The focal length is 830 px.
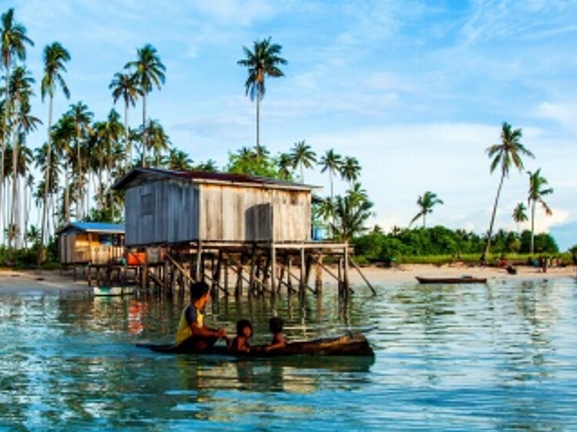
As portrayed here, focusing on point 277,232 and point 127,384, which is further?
point 277,232

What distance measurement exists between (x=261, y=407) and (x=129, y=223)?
3288 cm

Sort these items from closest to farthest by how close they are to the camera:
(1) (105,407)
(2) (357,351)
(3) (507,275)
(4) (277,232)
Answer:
(1) (105,407) < (2) (357,351) < (4) (277,232) < (3) (507,275)

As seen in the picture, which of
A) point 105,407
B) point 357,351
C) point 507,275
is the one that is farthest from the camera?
point 507,275

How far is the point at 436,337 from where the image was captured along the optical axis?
21.4 m

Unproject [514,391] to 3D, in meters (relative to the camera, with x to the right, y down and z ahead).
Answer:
(3.37, 2.64, 12.87)

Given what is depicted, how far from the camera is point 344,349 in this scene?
15872 mm

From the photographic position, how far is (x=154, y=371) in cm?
1489

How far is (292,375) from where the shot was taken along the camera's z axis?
1445 centimetres

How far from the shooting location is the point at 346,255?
133ft

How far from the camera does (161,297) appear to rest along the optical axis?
40377 millimetres

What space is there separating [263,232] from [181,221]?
3.89m

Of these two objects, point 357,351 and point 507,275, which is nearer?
point 357,351

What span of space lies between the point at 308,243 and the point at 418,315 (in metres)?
11.6

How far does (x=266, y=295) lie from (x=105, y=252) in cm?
1575

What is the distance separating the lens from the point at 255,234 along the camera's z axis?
1554 inches

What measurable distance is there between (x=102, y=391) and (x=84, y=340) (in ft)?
26.3

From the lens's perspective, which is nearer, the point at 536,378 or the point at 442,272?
the point at 536,378

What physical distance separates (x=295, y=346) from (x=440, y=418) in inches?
206

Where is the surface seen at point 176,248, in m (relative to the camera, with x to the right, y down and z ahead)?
(-5.55, 1.61, 40.47)

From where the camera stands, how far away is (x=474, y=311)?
3109 cm

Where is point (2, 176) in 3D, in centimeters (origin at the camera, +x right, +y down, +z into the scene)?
(-2485, -347, 6976)

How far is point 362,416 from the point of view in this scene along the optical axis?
10774 mm
